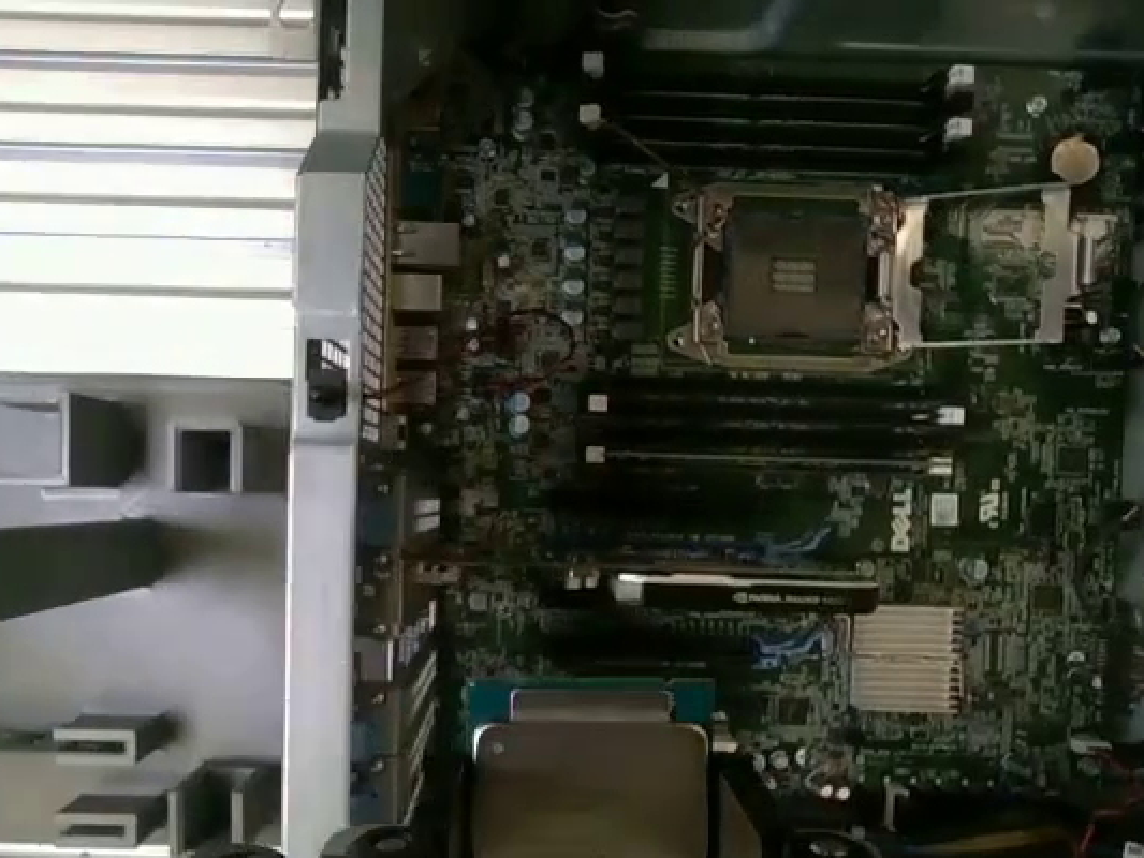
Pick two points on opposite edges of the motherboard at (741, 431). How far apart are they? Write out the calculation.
Actual size ~ 30.1 cm
Opposite edges: (408, 428), (1120, 435)
Size in pixels = sqrt((1120 - 408)**2 + (435 - 428)**2) = 712 px
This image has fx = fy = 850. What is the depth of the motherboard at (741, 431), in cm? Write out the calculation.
Depth = focal length * actual size / size in pixels = 850 * 30.1 / 712 = 35.9 cm
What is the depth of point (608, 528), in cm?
35.8
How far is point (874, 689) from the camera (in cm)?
35.6
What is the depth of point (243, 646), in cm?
37.6
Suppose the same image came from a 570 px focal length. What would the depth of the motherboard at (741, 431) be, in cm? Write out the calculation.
Depth = focal length * actual size / size in pixels = 570 * 30.1 / 712 = 24.1 cm
